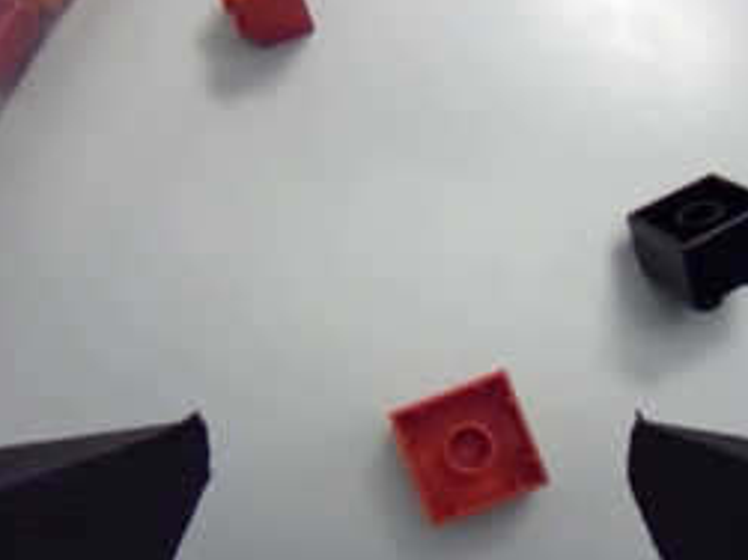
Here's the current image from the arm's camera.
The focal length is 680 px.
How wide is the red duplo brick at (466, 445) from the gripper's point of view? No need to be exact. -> roughly 0.03 metres
